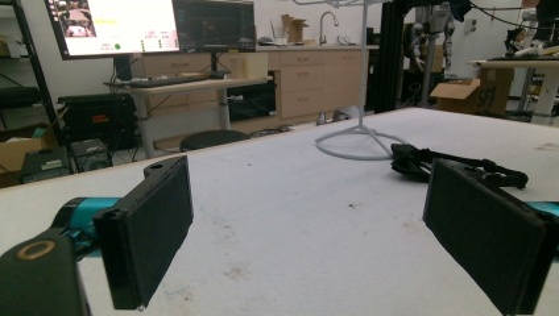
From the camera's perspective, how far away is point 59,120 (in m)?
2.235

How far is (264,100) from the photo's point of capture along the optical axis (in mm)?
2951

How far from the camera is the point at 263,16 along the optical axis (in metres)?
2.885

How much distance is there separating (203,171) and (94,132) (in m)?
2.490

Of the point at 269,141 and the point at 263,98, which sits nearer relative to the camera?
the point at 269,141

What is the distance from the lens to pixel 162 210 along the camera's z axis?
7.5cm

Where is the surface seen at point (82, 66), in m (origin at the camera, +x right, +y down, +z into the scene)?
(-1.742, -0.810, 2.507)

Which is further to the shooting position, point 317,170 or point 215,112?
point 215,112

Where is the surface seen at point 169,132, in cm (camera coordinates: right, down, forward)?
(-70.5, -16.5, 182.7)

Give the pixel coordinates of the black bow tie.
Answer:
[413,163]

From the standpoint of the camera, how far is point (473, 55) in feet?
12.864

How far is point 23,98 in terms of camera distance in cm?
216.4

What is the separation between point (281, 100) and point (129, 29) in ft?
5.666

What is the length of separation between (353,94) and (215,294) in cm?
351.6

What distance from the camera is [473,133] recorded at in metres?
0.480

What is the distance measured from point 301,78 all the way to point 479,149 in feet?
9.061

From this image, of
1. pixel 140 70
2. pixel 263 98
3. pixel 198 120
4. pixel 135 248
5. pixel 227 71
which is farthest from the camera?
pixel 263 98

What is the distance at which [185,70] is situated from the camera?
2.404m
